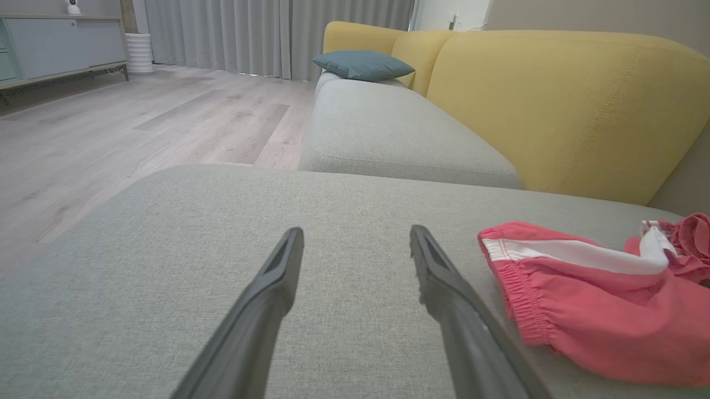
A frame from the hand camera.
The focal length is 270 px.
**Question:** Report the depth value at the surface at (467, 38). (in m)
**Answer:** 1.19 metres.

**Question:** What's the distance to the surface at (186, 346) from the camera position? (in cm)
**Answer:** 18 centimetres.

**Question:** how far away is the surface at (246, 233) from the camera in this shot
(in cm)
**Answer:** 29 centimetres.

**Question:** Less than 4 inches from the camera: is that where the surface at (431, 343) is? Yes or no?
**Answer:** No.

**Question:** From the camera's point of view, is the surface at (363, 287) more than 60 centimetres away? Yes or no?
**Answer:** No.

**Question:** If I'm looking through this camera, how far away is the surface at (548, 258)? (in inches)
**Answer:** 8 inches.

